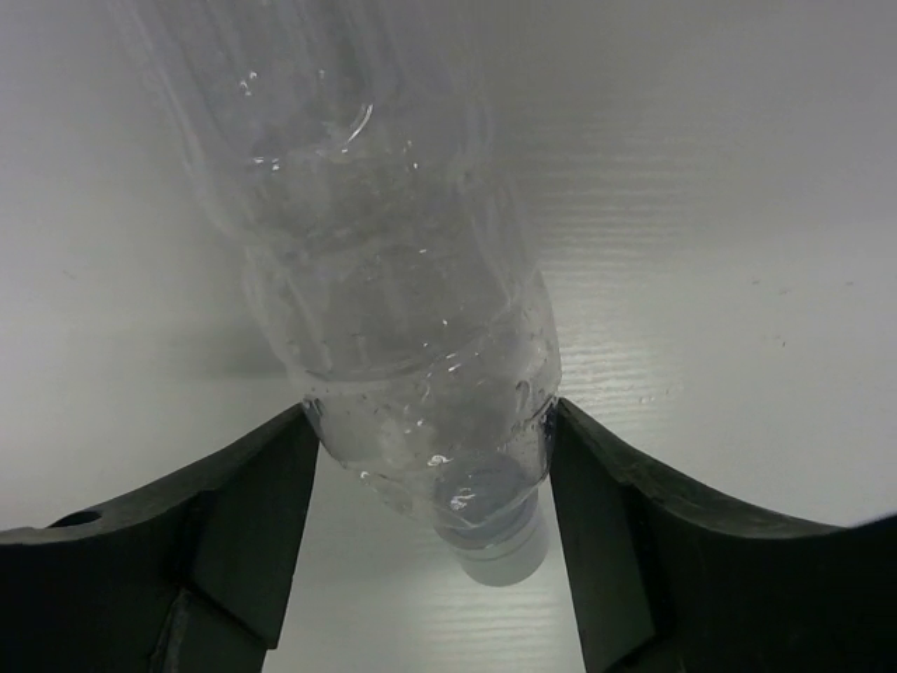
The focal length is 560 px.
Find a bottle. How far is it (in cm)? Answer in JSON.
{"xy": [331, 119], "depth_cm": 13.9}
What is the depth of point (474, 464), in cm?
14.3
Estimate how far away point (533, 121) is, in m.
0.15
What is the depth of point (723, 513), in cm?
7.3
